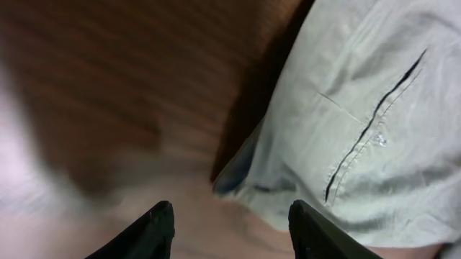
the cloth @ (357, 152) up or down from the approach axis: down
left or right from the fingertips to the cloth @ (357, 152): right
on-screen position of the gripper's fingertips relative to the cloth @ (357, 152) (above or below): below
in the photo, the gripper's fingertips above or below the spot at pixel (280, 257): above
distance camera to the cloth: 7.6 inches
